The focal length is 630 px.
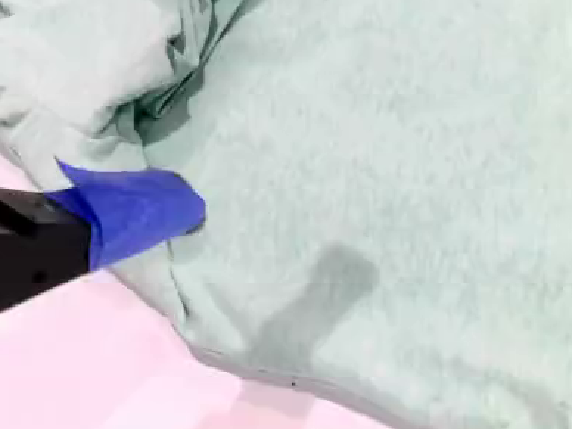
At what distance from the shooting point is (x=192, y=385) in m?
0.141

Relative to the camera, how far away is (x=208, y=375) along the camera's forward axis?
141 millimetres

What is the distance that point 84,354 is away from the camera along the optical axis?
156mm

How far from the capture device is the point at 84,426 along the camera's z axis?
14.7cm

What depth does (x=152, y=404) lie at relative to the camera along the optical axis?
14.3 centimetres
